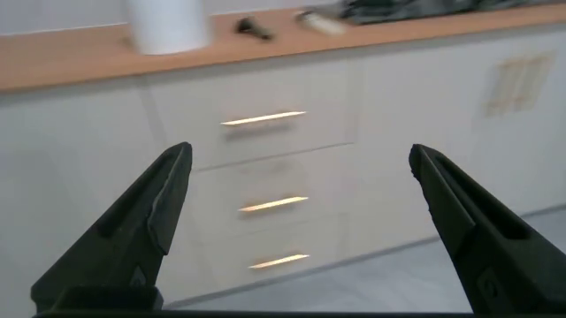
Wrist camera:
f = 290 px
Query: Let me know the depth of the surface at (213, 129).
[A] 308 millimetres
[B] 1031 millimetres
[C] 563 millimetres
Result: C
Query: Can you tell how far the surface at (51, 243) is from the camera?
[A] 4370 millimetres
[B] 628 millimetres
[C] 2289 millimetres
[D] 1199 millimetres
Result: B
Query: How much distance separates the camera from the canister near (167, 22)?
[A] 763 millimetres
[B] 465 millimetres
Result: B
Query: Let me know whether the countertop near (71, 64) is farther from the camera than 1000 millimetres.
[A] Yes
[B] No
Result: B
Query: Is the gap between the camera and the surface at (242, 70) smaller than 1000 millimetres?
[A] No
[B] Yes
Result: B
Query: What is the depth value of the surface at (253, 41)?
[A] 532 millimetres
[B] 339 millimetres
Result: A
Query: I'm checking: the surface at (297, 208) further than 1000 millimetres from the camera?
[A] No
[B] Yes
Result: A
